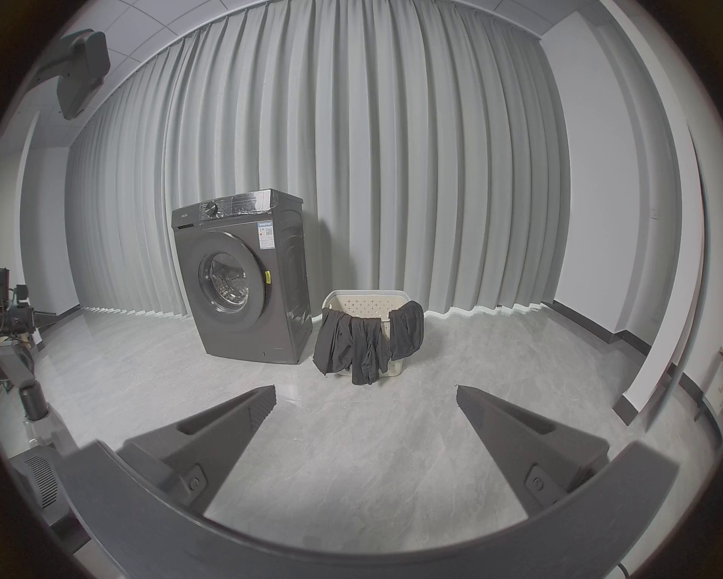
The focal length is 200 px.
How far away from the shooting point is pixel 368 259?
1.300 meters

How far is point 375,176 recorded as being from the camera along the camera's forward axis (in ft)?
3.741

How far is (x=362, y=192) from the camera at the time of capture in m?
1.180

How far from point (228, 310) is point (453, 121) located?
1783 millimetres

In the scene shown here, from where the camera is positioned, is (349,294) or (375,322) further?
(349,294)

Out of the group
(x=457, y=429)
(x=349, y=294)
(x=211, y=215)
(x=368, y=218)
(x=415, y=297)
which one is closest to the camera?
(x=457, y=429)

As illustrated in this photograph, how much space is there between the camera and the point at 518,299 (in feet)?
4.836

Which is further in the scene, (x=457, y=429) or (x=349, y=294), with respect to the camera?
(x=349, y=294)

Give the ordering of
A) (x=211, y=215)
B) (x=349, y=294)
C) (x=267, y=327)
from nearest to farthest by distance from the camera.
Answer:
1. (x=211, y=215)
2. (x=267, y=327)
3. (x=349, y=294)

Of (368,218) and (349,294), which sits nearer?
(349,294)

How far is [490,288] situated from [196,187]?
7.974ft

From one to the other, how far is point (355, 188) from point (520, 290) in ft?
5.305

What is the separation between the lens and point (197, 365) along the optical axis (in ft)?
2.865

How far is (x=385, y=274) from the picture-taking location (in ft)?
4.507

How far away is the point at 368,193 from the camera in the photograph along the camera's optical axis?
3.797ft

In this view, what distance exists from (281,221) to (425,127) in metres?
1.105

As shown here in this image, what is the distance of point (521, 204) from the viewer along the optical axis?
3.910 feet

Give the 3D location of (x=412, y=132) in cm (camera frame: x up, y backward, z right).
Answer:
(105.4, -107.4, 34.1)

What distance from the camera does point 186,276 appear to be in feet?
2.487

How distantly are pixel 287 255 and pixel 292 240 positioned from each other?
0.332 ft

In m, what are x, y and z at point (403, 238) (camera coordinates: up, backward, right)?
(0.349, -1.297, 0.285)

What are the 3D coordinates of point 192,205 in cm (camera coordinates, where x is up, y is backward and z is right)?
(38.5, -68.3, -78.0)

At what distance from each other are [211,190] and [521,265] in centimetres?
250.6
